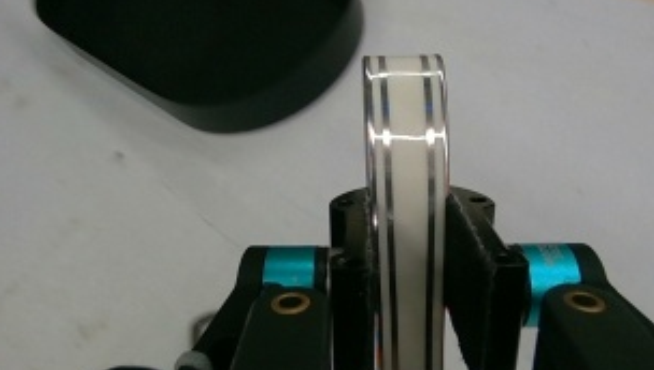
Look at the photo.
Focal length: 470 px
Q: which of the spot at pixel (427, 297) and the spot at pixel (171, 57) does the camera see from farther away
A: spot at pixel (171, 57)
Q: which of the spot at pixel (50, 250) and the spot at pixel (153, 24) does the camera see from farther away
A: spot at pixel (153, 24)
Q: which of the spot at pixel (22, 312) and the spot at pixel (278, 37) does the camera see from farther away
A: spot at pixel (278, 37)
Q: the spot at pixel (3, 196) further than 30 in from cam
A: No
Q: How far apart are the spot at pixel (278, 37) and the spot at pixel (50, 250) in real space, point to point? (Unit: inches) Digits only.
A: 7.8
Q: Calculate the distance from the spot at pixel (22, 312) to the spot at pixel (171, 57). (Unit: inches) Digits only.
A: 7.6
